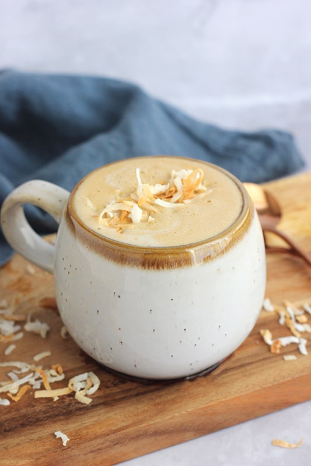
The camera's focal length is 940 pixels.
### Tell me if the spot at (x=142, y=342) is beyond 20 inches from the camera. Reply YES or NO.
NO.

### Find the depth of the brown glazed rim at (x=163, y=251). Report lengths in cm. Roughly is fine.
Looks like 41 centimeters.

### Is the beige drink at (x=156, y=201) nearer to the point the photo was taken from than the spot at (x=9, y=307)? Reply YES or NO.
YES.

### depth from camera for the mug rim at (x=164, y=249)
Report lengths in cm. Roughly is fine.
Looks like 41 centimeters.

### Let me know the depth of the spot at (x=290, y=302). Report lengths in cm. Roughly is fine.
Depth: 52 centimeters.

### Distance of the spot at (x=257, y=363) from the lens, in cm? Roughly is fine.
Roughly 47 centimeters from the viewpoint.

